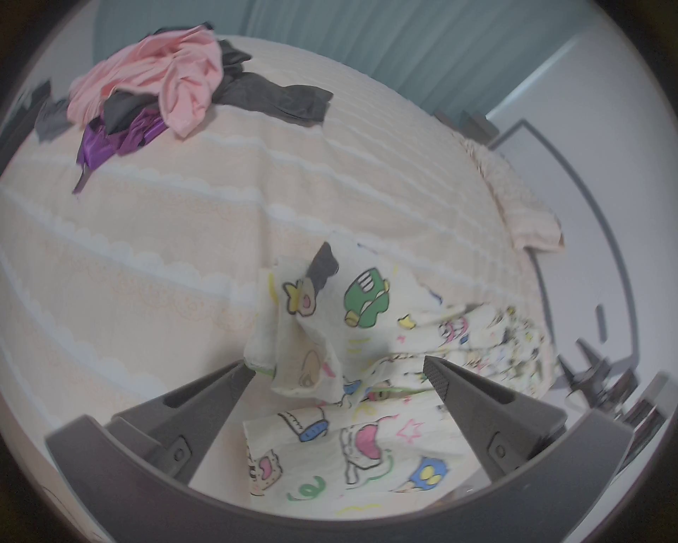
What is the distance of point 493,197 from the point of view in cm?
57.7

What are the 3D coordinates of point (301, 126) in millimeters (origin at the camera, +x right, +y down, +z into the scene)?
(-51, -204, 212)

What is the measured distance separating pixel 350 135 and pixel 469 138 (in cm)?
151.9

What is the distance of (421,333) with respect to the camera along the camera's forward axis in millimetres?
156

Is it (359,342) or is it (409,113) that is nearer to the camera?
(359,342)

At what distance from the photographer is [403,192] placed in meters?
0.248

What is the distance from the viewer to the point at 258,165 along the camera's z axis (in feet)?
0.519

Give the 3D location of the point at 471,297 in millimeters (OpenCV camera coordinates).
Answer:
(203, 38, 237)

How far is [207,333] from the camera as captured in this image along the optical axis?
99 mm

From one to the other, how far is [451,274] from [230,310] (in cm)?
26.0

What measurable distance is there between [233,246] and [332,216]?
95mm

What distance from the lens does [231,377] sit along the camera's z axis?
0.214ft

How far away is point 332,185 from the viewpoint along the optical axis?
0.189 meters

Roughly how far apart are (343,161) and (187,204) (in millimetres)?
184

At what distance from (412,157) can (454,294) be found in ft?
0.936

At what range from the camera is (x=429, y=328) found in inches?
6.34

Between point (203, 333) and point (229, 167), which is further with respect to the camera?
point (229, 167)

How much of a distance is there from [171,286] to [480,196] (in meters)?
0.748

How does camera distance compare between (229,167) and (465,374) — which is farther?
(229,167)

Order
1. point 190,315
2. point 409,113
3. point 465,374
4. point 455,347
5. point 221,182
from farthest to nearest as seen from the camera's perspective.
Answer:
1. point 409,113
2. point 455,347
3. point 221,182
4. point 190,315
5. point 465,374

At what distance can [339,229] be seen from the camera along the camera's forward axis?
17.3 cm

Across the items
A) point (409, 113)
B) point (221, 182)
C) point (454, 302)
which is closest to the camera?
point (221, 182)

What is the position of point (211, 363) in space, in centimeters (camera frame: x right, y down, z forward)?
(-7.9, 5.7, 9.3)
